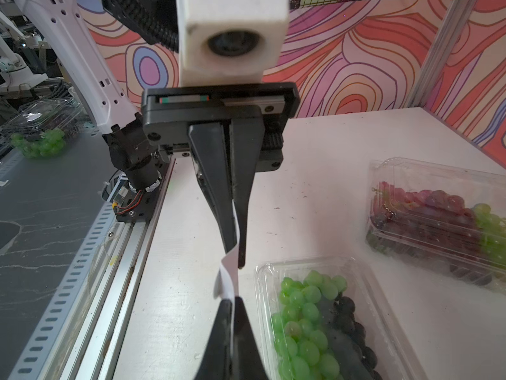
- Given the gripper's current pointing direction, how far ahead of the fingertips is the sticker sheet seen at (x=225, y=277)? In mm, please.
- 7 mm
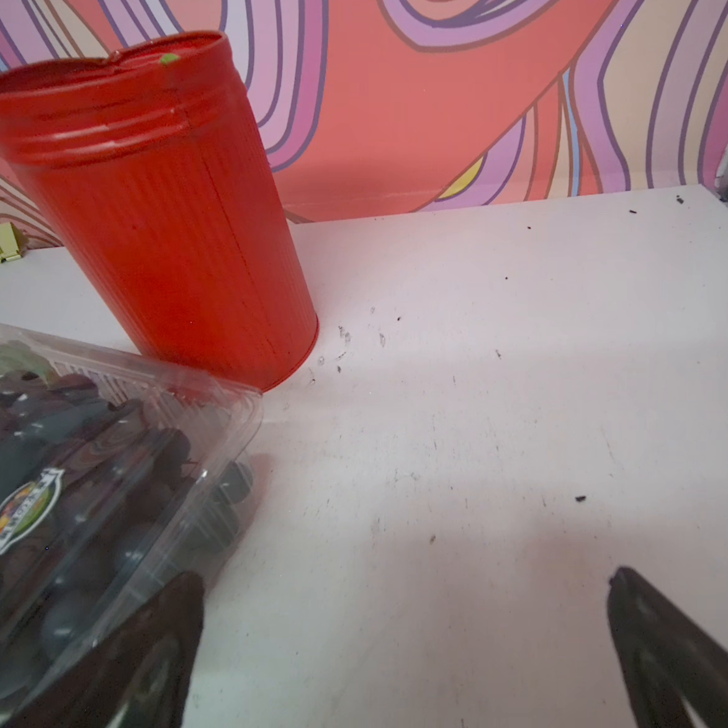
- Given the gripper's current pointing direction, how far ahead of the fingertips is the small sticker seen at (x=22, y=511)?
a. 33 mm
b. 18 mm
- a. 33 mm
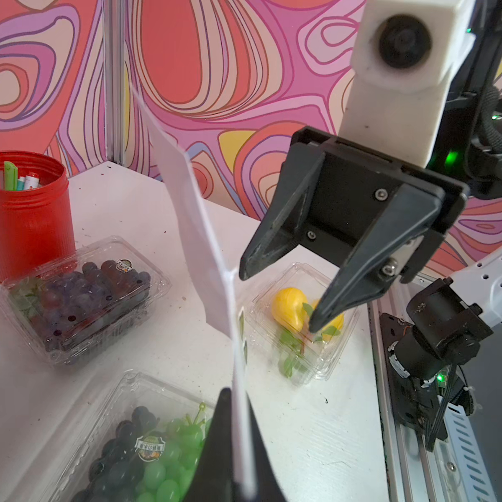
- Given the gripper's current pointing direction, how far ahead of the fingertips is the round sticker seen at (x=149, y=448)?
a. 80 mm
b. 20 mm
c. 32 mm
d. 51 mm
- a. 80 mm
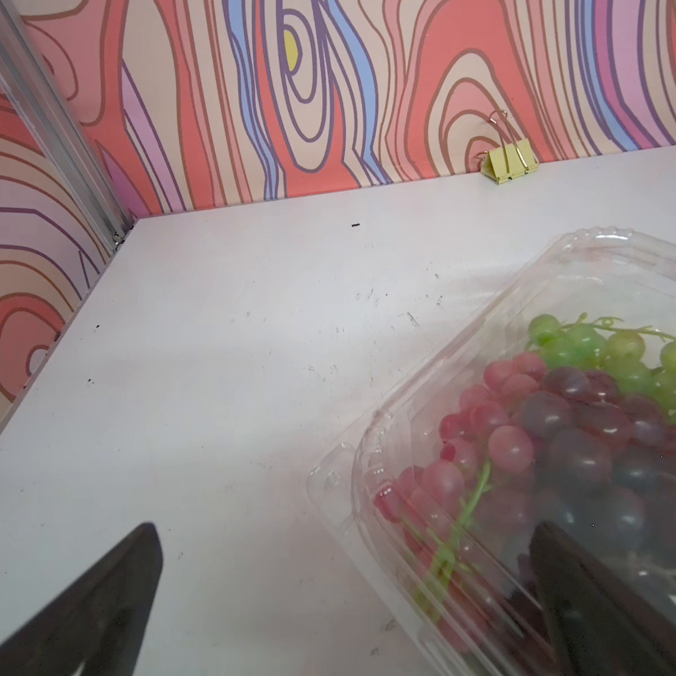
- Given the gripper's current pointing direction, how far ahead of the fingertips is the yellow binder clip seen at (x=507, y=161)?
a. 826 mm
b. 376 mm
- b. 376 mm
